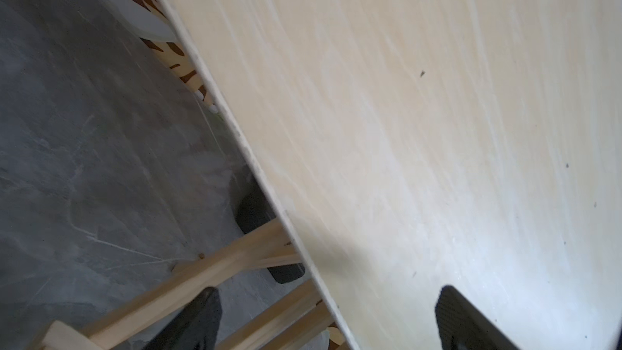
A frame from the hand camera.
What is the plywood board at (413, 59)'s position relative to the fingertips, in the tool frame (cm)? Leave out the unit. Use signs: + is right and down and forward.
(4.3, -6.9, 7.4)
